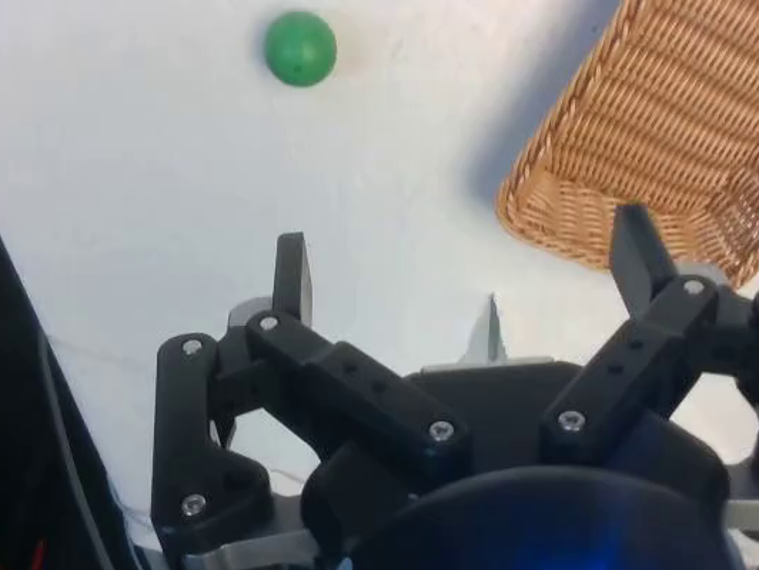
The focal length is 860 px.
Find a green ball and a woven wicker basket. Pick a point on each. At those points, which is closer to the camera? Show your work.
Green ball: at (300, 47), depth ≈ 51.4 cm
Woven wicker basket: at (665, 135), depth ≈ 57.7 cm
Comparison: 51.4 < 57.7
Closer to the camera: green ball
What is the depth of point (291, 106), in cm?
58.4
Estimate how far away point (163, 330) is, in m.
0.737
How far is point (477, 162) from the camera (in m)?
0.611
